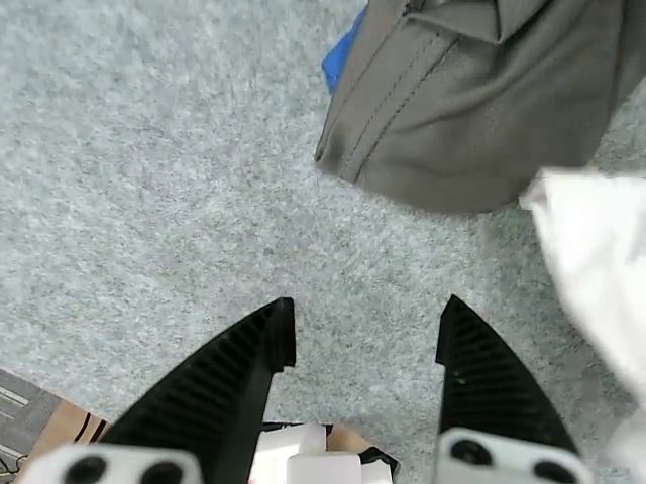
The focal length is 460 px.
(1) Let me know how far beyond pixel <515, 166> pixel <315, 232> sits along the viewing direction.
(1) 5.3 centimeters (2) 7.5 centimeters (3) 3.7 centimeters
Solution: 1
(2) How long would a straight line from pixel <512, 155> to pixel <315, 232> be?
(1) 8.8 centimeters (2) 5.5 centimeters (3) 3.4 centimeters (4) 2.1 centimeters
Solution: 1
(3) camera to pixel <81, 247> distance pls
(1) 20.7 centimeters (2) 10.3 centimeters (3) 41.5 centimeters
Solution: 1
